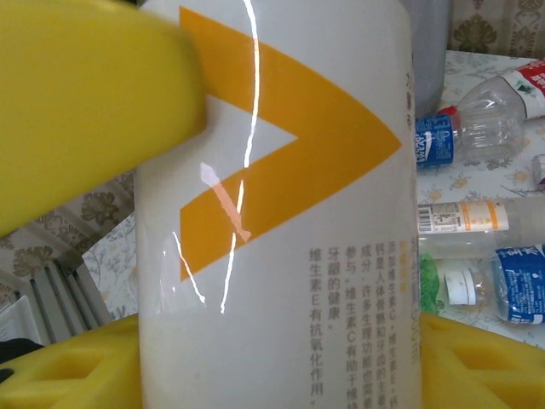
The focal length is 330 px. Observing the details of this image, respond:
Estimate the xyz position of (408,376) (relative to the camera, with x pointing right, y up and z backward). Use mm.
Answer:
(25, -32, -62)

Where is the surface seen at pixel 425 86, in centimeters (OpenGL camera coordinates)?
(18.9, 14.8, -41.6)

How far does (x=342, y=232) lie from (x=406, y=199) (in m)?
0.016

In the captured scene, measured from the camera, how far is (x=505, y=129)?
0.401 meters

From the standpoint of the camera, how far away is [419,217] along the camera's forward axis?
0.333m

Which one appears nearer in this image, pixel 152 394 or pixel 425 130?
pixel 152 394

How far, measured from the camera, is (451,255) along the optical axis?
0.328 m

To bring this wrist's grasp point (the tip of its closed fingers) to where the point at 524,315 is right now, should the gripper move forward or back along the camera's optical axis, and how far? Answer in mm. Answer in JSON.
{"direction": "forward", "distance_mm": 171}

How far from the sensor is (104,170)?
0.152 feet

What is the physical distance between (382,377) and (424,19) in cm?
40.7

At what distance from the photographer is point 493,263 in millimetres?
287

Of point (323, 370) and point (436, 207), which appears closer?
point (323, 370)

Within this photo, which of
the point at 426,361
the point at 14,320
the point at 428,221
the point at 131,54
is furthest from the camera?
the point at 14,320

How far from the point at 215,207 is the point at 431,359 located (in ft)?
0.185

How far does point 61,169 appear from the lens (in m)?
0.044

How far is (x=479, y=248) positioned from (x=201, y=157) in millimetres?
334

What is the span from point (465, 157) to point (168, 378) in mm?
450

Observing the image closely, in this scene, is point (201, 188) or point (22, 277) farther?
point (22, 277)

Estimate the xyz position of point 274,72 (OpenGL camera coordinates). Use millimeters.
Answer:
(0, 21, -53)

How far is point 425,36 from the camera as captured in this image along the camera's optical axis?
1.221ft

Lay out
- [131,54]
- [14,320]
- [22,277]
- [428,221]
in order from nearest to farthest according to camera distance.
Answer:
[131,54], [428,221], [14,320], [22,277]

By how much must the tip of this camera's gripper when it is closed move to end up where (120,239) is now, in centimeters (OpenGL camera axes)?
(-26.8, -2.4, -47.8)

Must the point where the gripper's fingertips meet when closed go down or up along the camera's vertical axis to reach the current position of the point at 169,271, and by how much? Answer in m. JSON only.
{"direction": "up", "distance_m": 0.024}

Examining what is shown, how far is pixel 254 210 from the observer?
5.3cm

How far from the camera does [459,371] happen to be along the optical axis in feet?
0.203

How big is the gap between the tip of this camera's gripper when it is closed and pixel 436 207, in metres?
0.294

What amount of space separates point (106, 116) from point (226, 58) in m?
0.021
